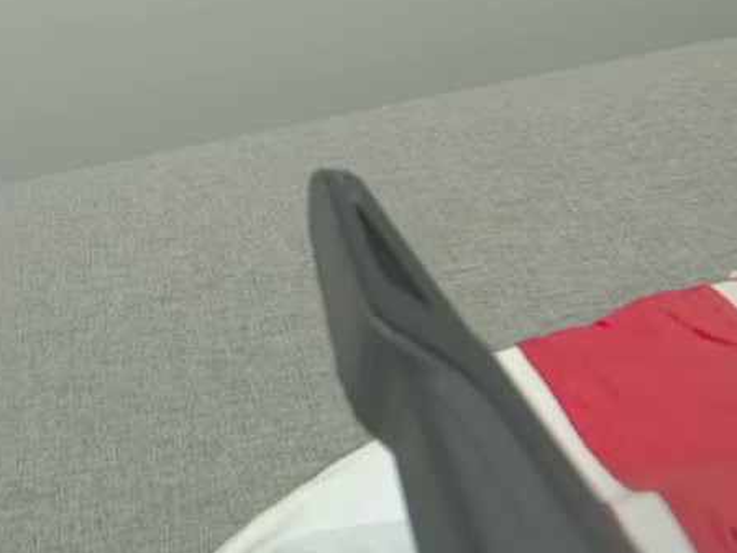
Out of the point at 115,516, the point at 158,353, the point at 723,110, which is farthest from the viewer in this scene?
the point at 723,110

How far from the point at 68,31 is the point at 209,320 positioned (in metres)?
0.336

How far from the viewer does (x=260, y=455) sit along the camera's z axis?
256 mm

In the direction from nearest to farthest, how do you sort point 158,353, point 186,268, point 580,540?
point 580,540
point 158,353
point 186,268

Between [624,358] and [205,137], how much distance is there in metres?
0.419

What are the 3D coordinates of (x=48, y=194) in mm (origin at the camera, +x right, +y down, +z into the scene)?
(-146, -36, 353)

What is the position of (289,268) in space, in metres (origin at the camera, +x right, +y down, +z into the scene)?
(-0.029, -0.003, 0.310)

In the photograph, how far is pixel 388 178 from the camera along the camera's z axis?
34.8cm

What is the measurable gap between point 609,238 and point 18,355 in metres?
0.215

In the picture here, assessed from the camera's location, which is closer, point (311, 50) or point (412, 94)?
point (311, 50)

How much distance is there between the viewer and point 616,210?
0.331 meters

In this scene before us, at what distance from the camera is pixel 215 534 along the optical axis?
0.241 metres

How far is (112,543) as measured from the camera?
23.6cm

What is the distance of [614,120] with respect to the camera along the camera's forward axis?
0.376 m

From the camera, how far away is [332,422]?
0.871ft

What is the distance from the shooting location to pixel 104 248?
317mm

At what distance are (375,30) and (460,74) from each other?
0.082m

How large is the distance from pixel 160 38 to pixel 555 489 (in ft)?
1.754

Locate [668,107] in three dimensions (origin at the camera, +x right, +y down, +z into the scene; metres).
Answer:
(0.124, -0.074, 0.384)

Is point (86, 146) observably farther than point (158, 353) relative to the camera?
Yes

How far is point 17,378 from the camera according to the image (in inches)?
10.70

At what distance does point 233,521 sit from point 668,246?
177mm

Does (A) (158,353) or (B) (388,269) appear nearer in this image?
(B) (388,269)
